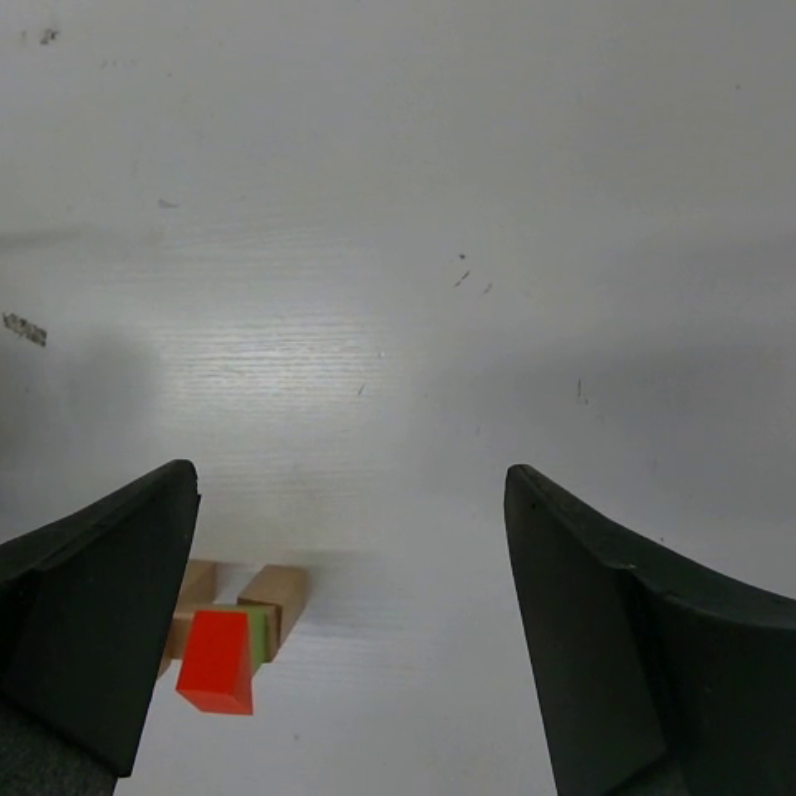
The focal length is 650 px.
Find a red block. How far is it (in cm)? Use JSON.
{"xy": [216, 662], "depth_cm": 27.4}
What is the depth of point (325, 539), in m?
0.370
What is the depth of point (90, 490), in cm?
38.8
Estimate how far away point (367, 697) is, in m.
0.374
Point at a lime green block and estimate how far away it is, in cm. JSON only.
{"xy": [261, 614], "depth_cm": 31.2}
